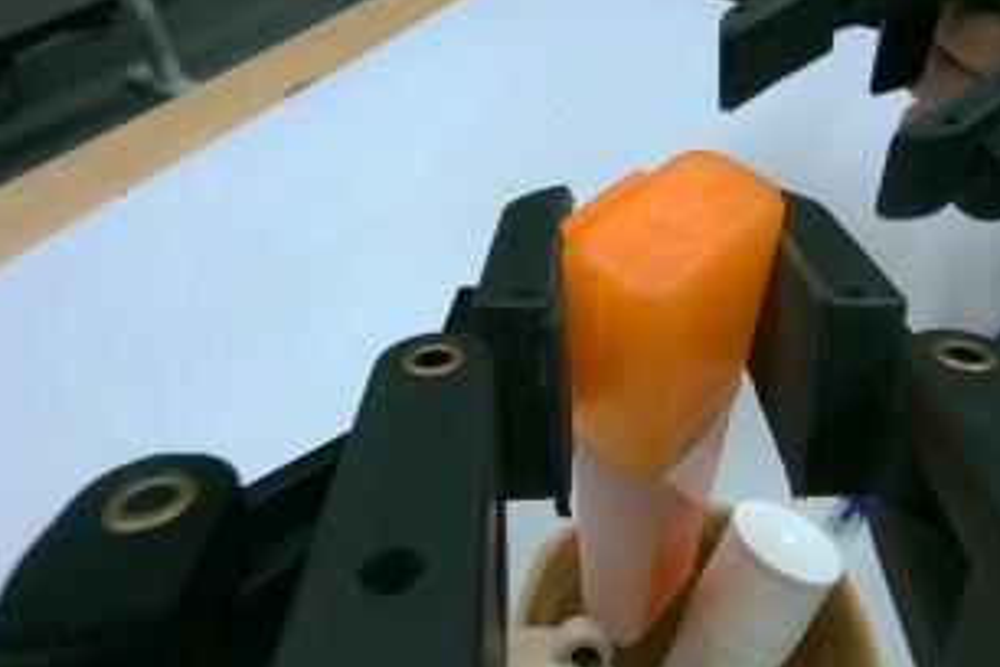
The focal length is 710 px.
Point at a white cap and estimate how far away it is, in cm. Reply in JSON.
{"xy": [772, 570], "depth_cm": 14.0}
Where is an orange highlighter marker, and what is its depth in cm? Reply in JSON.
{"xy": [671, 240], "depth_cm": 8.7}
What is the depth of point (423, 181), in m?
0.387
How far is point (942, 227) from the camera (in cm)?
36.4
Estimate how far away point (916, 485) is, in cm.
7.7
